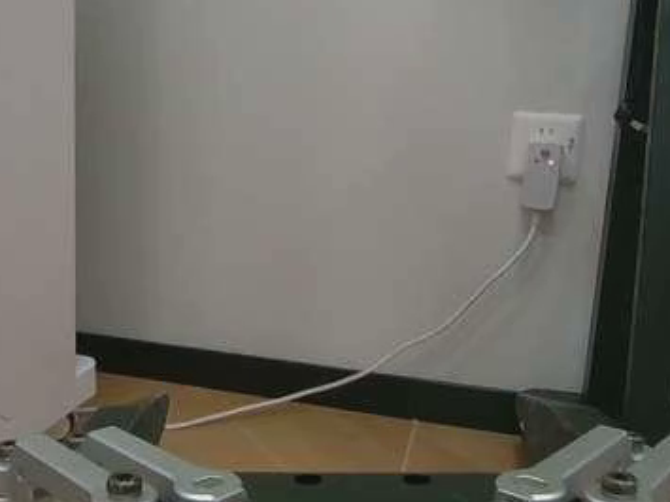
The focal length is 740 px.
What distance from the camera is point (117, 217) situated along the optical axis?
1.104 metres

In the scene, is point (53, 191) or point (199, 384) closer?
point (53, 191)

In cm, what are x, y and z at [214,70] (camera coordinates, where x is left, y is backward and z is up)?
(17.1, -103.0, 25.4)

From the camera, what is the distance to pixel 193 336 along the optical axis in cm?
111.4

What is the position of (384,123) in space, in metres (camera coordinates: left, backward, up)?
(-0.065, -0.993, 0.172)

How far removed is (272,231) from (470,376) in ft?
1.127

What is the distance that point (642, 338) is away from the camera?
2.171 feet

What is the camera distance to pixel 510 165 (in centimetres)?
96.2

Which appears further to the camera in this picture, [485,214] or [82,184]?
[82,184]

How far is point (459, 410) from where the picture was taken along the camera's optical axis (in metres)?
1.035

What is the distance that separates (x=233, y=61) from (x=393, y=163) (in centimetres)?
26.6

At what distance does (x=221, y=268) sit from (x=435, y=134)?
0.363m

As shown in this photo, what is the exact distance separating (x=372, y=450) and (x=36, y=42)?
0.630 meters

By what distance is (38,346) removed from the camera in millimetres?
799

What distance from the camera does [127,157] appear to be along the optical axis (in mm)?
1083

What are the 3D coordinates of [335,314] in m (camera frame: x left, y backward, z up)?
(0.001, -1.059, -0.090)

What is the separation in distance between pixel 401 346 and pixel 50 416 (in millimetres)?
471

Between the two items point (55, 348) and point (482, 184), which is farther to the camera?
point (482, 184)

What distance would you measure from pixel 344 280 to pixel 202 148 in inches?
10.93

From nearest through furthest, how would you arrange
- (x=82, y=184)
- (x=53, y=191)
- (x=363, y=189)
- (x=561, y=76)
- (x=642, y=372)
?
(x=642, y=372), (x=53, y=191), (x=561, y=76), (x=363, y=189), (x=82, y=184)

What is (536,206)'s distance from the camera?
0.937 metres

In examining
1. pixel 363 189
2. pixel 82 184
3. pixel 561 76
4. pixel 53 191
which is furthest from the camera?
pixel 82 184

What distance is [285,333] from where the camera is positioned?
3.543 ft
